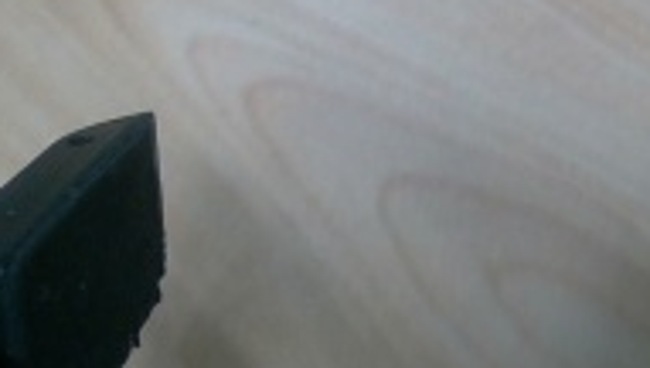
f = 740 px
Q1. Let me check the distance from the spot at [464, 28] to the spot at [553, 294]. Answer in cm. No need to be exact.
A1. 5

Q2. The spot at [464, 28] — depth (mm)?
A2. 131

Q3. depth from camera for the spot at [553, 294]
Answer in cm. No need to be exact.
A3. 11

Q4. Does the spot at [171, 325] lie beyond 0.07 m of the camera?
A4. Yes

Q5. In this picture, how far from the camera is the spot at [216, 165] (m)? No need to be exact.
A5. 0.12

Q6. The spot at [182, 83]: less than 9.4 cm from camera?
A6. No

